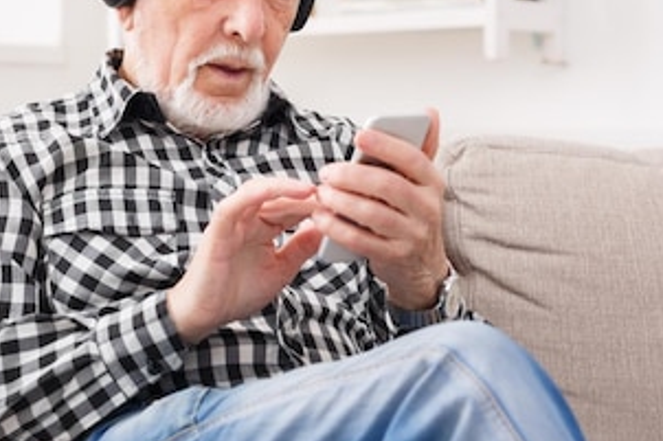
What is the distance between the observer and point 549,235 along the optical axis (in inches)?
81.2

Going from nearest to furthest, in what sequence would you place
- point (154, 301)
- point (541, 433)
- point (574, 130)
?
1. point (541, 433)
2. point (154, 301)
3. point (574, 130)

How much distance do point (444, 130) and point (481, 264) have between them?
1.38 meters

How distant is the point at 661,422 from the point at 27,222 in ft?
2.50

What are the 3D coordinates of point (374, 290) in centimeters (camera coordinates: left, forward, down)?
(-5, 194, 8)

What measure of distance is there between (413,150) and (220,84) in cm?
35

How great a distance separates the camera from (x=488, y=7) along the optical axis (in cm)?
311

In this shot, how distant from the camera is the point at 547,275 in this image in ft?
6.71

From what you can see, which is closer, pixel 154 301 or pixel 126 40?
pixel 154 301

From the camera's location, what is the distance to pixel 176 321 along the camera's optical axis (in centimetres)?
159

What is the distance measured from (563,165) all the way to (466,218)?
0.14m

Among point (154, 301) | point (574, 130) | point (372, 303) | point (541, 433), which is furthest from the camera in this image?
point (574, 130)

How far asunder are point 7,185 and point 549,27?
1693 millimetres

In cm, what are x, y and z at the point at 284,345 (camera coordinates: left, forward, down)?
(5, 178, 13)

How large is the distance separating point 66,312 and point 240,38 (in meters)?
0.36

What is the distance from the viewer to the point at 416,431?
4.47 ft

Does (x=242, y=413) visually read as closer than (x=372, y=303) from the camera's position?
Yes

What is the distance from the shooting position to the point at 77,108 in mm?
1908

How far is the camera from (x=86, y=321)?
169 cm

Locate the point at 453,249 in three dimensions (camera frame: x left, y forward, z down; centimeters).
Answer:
(-14, 208, 3)

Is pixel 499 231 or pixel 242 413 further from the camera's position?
pixel 499 231

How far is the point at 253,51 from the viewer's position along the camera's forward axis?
6.14ft

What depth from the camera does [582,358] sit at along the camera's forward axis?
203cm
